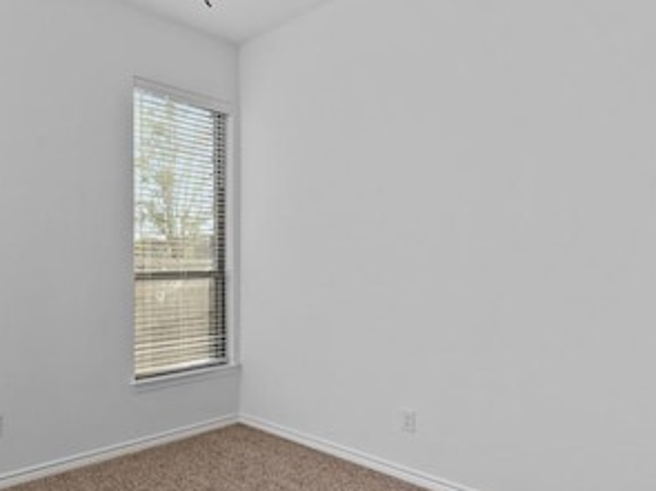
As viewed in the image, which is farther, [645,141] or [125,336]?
[125,336]

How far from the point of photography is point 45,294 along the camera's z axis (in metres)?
2.85

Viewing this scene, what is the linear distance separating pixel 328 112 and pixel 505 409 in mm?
1921

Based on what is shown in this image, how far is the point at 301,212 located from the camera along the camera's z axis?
12.0 feet

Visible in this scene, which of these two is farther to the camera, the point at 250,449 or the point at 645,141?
the point at 250,449

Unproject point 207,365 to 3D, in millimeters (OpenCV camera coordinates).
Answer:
(-856, 837, 3846)

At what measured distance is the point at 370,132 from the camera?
3355mm

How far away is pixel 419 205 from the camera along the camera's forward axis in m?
3.16

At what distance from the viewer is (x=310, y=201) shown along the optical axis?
363 centimetres

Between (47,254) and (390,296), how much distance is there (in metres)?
1.88

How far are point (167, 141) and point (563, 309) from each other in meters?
2.41

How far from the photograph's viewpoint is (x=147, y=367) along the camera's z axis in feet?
11.3

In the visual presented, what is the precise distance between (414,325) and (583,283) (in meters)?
0.84

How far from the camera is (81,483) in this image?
2.77m

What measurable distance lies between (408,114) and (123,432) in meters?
2.43

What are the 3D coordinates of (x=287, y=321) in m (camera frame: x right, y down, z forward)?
(-0.29, 0.50, 3.74)

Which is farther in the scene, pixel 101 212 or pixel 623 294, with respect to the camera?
pixel 101 212

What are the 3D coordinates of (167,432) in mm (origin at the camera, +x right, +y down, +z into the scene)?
(-1039, 1198, 3479)

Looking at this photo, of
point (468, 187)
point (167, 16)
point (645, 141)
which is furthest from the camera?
point (167, 16)

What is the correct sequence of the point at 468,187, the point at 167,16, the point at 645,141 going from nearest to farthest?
the point at 645,141 < the point at 468,187 < the point at 167,16

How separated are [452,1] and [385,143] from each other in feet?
2.44

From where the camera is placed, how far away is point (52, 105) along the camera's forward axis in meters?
2.90

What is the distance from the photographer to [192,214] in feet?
12.3
